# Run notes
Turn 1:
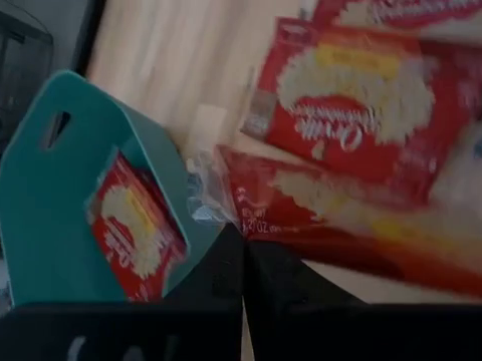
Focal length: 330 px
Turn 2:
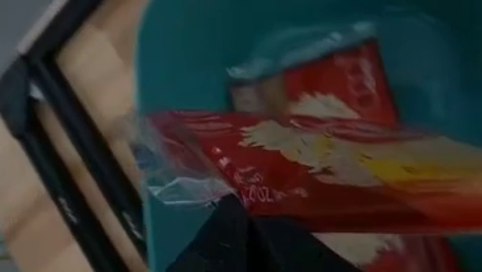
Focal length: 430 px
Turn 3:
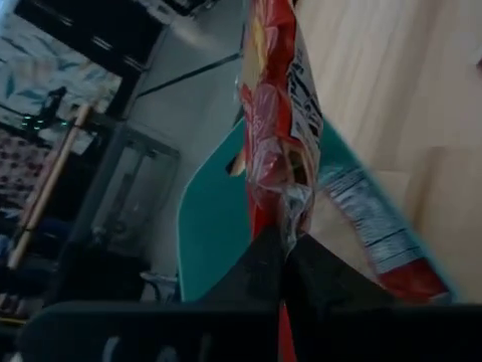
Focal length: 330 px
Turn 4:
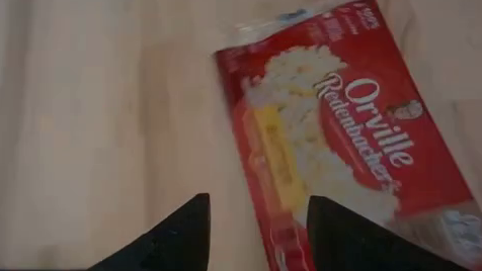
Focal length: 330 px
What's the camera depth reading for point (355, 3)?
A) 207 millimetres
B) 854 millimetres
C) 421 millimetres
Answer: A
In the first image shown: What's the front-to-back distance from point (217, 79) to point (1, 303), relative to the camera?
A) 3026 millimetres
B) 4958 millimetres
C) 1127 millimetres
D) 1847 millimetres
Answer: D
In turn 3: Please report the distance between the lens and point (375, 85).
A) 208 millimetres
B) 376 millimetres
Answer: B
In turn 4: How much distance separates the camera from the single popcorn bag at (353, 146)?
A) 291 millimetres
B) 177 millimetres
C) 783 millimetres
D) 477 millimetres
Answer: B
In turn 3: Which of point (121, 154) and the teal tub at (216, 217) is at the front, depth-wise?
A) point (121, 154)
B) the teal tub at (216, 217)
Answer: B
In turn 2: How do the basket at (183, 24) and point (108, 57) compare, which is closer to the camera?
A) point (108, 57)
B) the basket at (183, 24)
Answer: B
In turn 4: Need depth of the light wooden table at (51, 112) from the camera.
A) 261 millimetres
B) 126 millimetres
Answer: A
